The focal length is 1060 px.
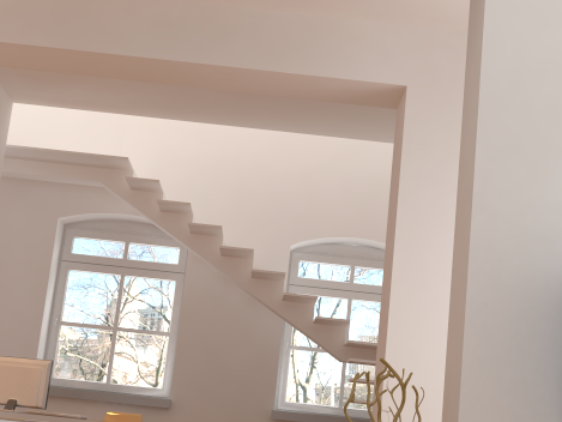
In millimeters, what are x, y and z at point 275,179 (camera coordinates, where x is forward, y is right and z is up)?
(10573, -59, 317)

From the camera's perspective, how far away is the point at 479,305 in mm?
3917

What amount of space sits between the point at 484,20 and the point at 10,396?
18.0ft

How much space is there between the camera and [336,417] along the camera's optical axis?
32.9 feet

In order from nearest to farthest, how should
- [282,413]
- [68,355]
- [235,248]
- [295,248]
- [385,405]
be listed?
[385,405], [235,248], [282,413], [295,248], [68,355]

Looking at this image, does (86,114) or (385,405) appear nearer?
(385,405)

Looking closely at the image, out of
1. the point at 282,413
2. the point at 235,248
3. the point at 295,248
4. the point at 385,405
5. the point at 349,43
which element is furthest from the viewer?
the point at 295,248

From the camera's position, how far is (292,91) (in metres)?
7.01

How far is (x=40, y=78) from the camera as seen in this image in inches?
340

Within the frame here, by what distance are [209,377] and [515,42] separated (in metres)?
6.64

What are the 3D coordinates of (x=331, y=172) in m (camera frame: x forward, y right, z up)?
(10.60, 0.50, 0.39)

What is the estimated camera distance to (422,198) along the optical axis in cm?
651

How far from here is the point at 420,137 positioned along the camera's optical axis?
6.59 m

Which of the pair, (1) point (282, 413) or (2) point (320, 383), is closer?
(1) point (282, 413)

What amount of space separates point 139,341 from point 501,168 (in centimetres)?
879

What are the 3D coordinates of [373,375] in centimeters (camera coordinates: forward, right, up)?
(1229, 106, -190)

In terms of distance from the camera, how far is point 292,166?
10607 mm

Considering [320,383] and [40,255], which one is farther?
[320,383]

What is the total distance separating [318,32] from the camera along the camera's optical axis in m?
6.71

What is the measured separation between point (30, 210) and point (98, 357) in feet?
8.21

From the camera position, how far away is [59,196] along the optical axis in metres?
10.5

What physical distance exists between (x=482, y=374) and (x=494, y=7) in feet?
4.68

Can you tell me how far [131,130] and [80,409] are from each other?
2.76 m
